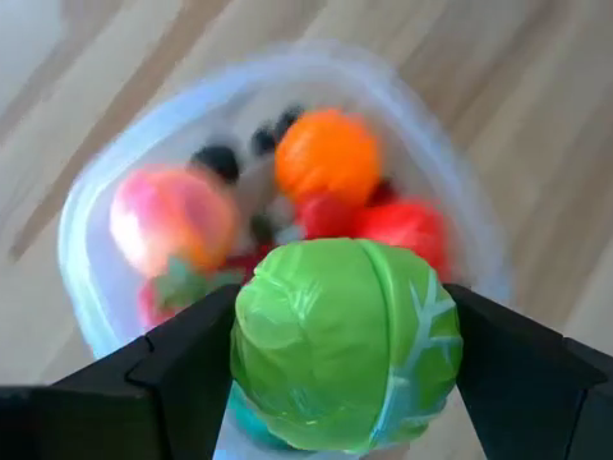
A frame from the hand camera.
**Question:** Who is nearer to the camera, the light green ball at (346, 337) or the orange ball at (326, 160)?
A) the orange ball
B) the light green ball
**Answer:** B

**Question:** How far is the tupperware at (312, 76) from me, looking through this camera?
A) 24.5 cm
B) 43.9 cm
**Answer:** A

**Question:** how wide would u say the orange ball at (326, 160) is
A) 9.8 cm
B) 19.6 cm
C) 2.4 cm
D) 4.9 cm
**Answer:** D

